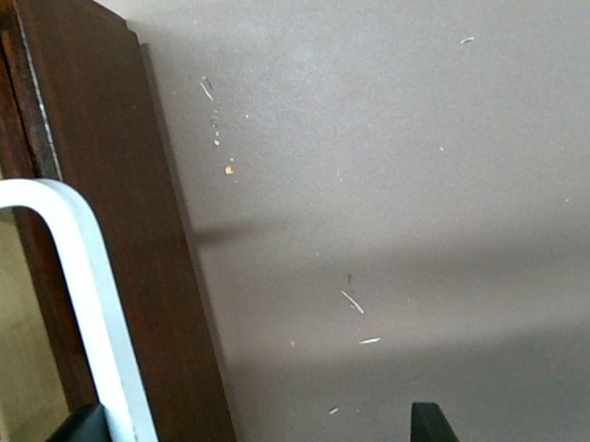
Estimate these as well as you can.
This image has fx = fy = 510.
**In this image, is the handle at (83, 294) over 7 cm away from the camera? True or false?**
true

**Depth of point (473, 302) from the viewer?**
27.3 cm

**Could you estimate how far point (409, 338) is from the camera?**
28.0 cm

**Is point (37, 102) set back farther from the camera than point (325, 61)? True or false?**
false

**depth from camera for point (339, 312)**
28.4 cm

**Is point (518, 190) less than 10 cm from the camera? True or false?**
false

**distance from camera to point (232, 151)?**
28.1 cm

